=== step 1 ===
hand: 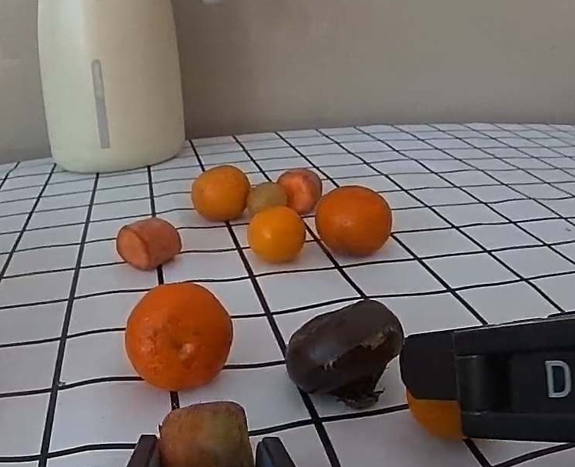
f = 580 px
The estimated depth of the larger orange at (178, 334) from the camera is 19 cm.
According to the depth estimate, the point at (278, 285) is 28 cm from the camera.
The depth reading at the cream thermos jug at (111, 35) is 46 cm.
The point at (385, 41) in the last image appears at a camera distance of 66 cm.
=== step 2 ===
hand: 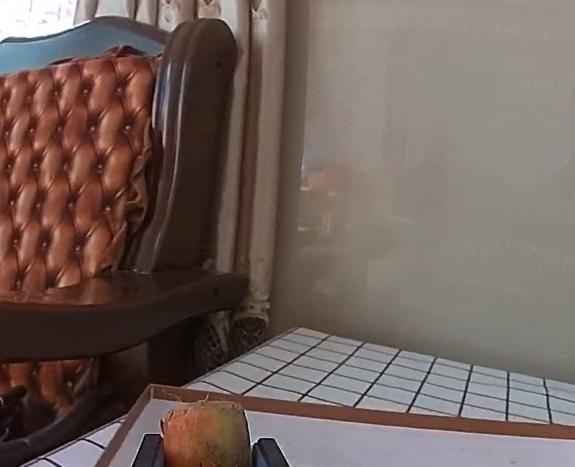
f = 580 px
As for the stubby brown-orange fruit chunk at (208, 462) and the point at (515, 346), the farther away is the point at (515, 346).
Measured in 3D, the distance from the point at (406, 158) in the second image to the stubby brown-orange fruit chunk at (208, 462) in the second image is 66 cm.
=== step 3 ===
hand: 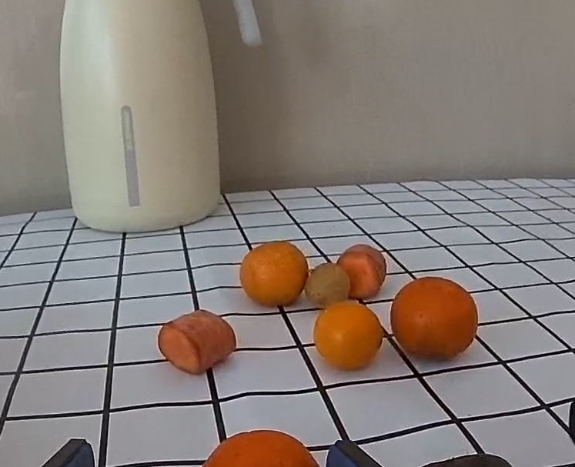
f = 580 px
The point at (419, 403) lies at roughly 23 cm from the camera.
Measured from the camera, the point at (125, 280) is 36 cm away.
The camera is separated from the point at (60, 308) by 32 cm.
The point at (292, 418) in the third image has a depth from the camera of 22 cm.
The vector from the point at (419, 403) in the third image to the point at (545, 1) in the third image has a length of 59 cm.
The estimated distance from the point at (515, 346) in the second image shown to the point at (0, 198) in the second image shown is 71 cm.
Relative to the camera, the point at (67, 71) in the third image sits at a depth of 43 cm.
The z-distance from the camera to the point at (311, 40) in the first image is 64 cm.
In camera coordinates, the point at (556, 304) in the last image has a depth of 33 cm.
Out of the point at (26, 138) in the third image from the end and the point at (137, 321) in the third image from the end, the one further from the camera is the point at (26, 138) in the third image from the end.
